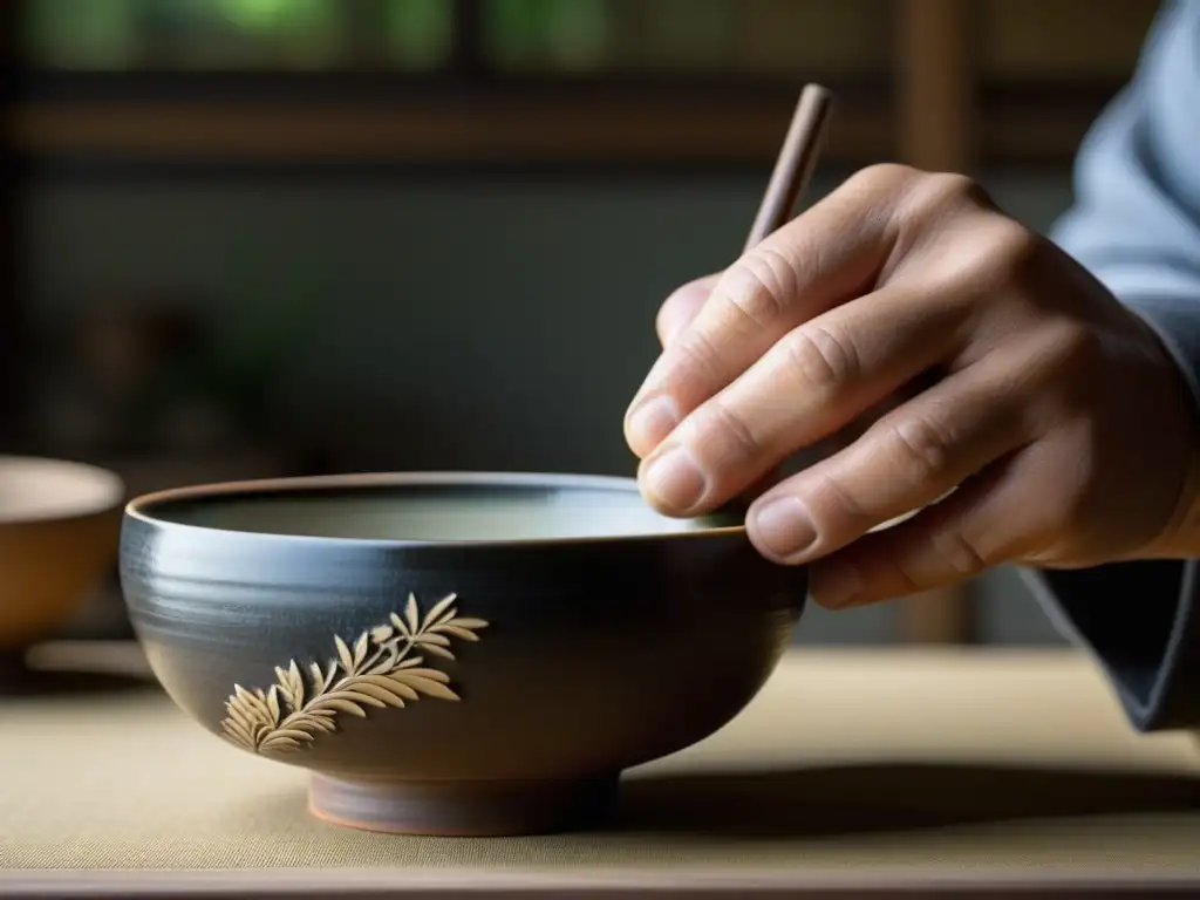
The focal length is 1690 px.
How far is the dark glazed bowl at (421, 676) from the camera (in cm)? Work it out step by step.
Edges: (124, 603), (805, 603)
Real span ≈ 21.3 cm
Span in pixels = 805 − 124 = 681 px
Distance = focal length × real span / span in pixels = 1690 × 21.3 / 681 = 52.9 cm
